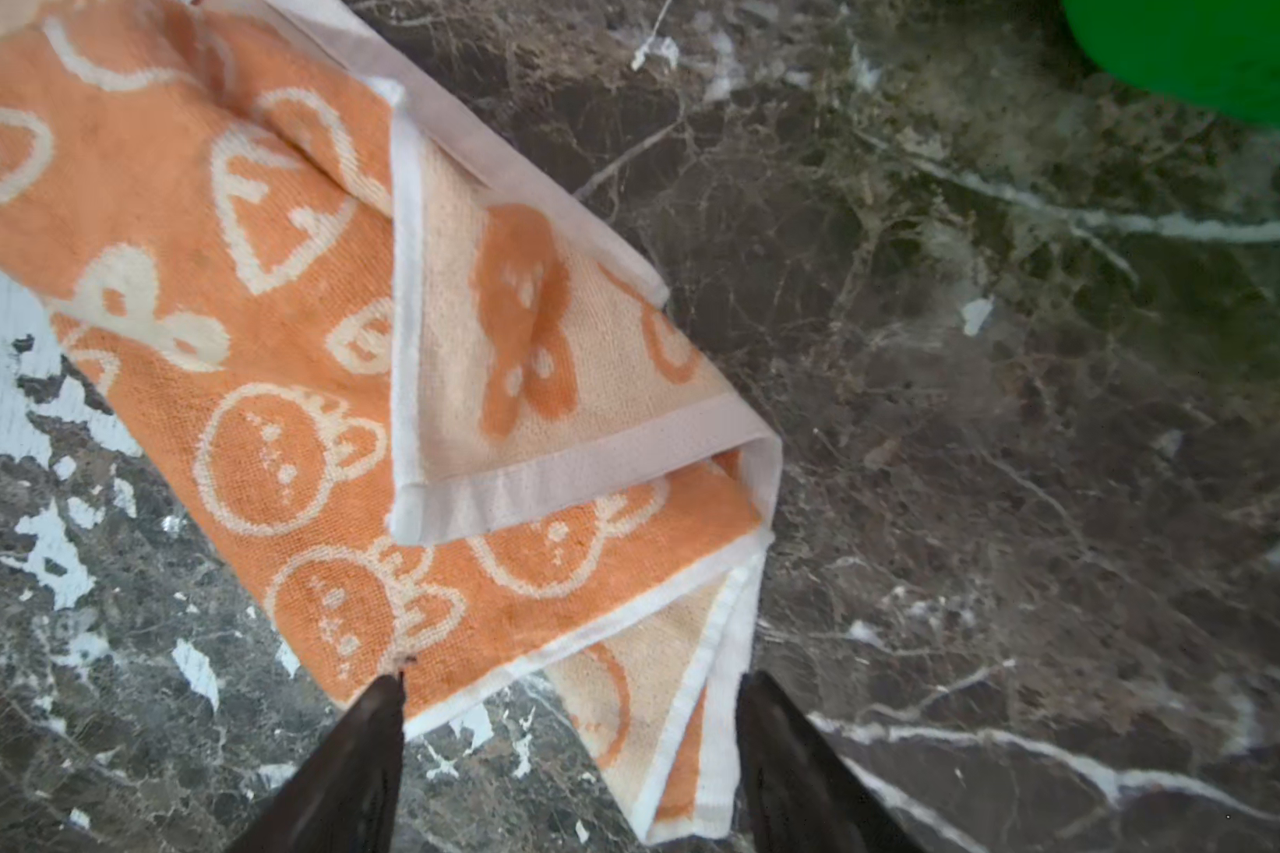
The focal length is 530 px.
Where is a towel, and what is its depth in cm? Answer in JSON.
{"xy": [377, 343], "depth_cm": 14.8}
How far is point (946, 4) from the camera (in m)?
0.155
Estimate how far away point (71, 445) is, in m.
0.198
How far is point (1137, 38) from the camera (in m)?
0.132
